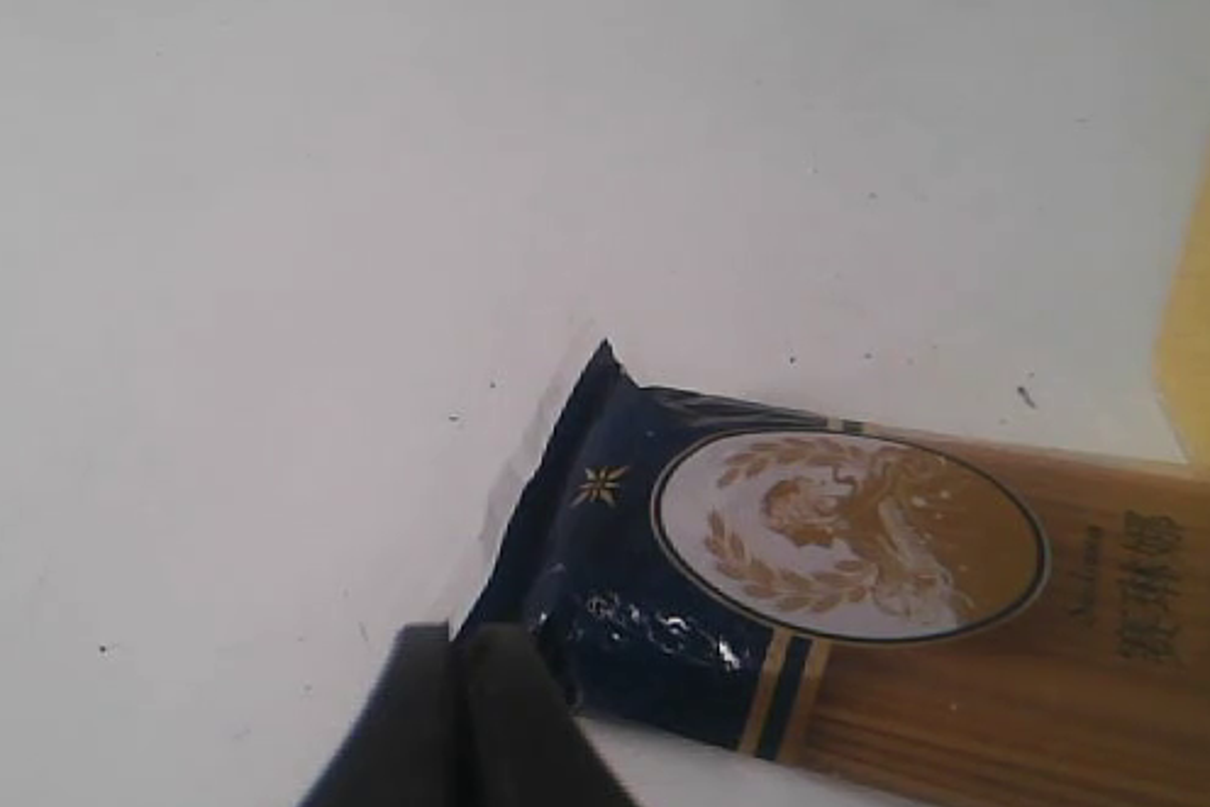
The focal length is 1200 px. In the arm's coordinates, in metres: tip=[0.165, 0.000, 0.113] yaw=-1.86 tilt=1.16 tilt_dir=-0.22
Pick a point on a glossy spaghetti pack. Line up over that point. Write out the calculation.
Glossy spaghetti pack: pixel (889, 620)
Spot straight below the gripper: below the picture
Offset right in the picture ~ 0.066 m
Offset up in the picture ~ 0.067 m
Picture right, in the arm's axes = (cos(yaw), sin(yaw)) = (cos(-1.86), sin(-1.86)) = (-0.285, -0.958)
Picture up, in the arm's axes = (-sin(yaw), cos(yaw)) = (0.958, -0.285)
Move = offset right * picture right + offset up * picture up = 0.066 * (-0.285, -0.958) + 0.067 * (0.958, -0.285) = (0.045, -0.082) m
Target = tip + move = (0.165, 0.000) + (0.045, -0.082) = (0.210, -0.082) m
Length of the move = sqrt(0.045**2 + (-0.082)**2) = 0.094 m
Lined up before the move (within 0.02 m)? 0.094 >= 0.02, so no
